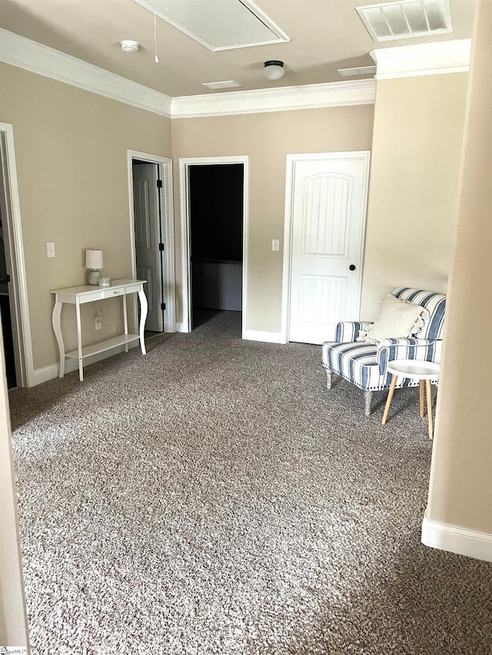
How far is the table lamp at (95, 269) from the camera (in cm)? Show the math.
Endpoints: (93, 249), (93, 285)
True span ≈ 33.5 cm
Apparent span = 285 - 249 = 36 px
Focal length ≈ 480 px
Depth = focal length · true span / apparent span = 480 · 33.5 / 36 = 446.7 cm
